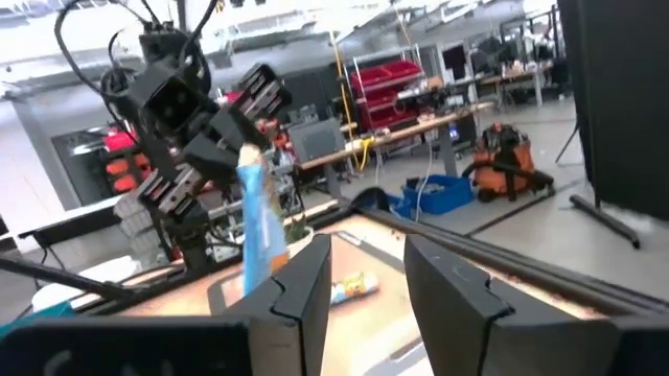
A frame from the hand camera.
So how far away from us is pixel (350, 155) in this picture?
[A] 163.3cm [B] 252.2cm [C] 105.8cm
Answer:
[B]
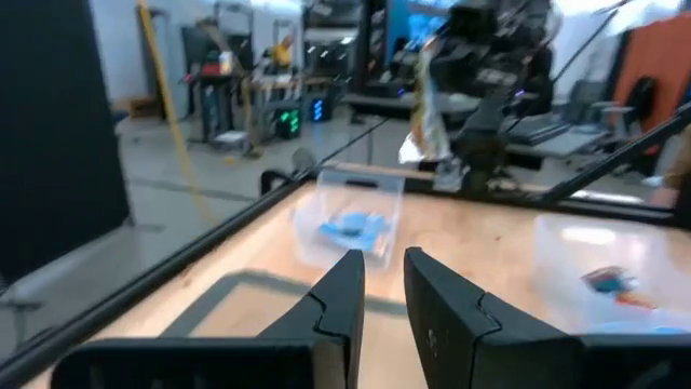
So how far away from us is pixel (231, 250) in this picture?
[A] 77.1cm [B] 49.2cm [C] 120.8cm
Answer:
[B]
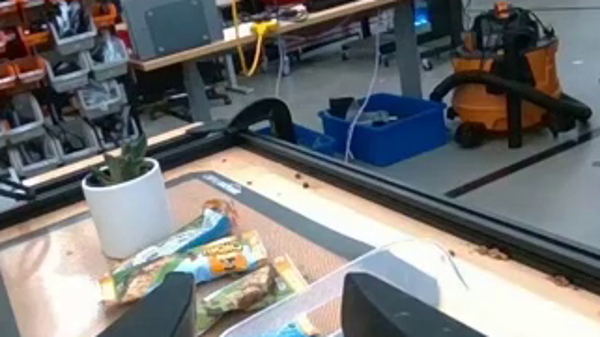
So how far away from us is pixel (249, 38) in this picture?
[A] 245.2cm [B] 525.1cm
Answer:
[A]
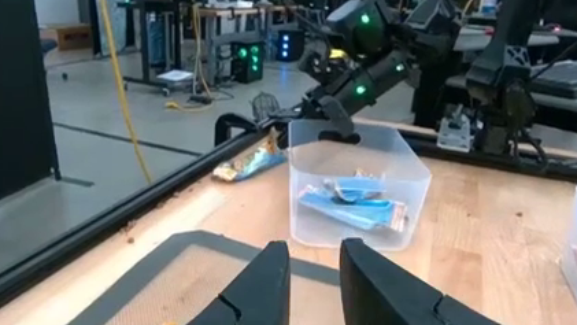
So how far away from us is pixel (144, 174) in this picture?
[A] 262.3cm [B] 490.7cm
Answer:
[A]
